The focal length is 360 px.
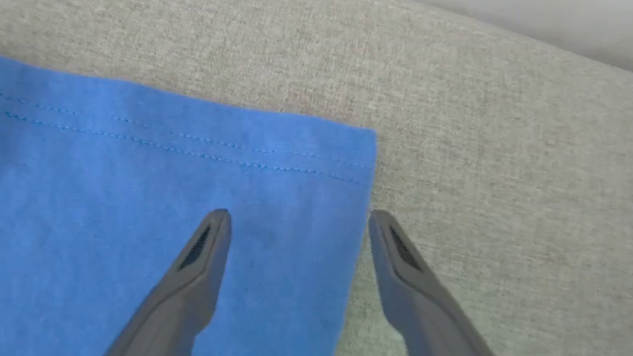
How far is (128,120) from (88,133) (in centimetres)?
1.9

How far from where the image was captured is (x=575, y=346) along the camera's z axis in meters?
0.139

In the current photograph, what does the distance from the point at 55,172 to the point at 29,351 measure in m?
0.070

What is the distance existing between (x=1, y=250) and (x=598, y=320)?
0.773ft

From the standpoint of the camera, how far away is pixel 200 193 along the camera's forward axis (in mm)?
154

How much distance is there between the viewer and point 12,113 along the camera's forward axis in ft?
0.486

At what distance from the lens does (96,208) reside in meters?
0.149

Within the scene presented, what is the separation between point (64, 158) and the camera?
0.490 feet

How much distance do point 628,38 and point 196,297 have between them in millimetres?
308

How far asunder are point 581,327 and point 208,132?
6.52 inches

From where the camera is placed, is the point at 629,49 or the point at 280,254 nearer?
the point at 280,254

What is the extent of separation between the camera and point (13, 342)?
13.1 centimetres

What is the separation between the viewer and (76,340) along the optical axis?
134 millimetres

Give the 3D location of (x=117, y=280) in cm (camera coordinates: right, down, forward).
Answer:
(-8.0, 4.1, 14.2)

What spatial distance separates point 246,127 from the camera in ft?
0.499

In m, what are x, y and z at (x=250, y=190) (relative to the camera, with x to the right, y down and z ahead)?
(-0.029, 0.005, 0.156)

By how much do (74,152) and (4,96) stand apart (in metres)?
0.039

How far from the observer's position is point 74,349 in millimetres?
133

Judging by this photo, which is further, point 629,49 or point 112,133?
point 629,49

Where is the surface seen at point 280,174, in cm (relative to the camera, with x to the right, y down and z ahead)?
(-1.6, -0.2, 15.5)
